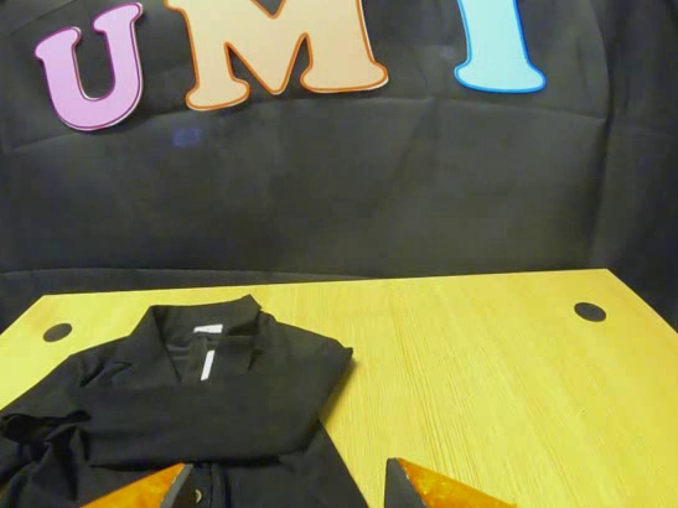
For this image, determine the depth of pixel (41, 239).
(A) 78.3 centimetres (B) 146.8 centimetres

(A) 78.3 centimetres

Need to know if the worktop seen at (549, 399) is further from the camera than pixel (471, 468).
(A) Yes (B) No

(A) Yes

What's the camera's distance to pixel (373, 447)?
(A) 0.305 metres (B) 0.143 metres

(A) 0.305 metres

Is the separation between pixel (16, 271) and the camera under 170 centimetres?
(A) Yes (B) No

(A) Yes

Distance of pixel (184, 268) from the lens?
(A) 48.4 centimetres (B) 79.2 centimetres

(B) 79.2 centimetres

